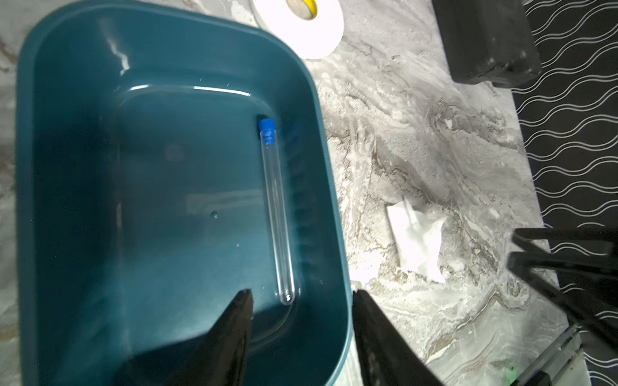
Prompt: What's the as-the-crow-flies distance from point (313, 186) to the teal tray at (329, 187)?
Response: 22mm

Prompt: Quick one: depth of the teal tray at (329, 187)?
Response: 165mm

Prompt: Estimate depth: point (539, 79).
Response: 516mm

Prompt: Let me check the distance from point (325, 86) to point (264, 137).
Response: 111mm

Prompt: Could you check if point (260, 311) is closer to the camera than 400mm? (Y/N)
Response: Y

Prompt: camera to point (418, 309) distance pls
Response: 274mm

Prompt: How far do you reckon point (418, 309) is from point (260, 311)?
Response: 207mm

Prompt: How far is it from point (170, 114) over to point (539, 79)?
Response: 776mm

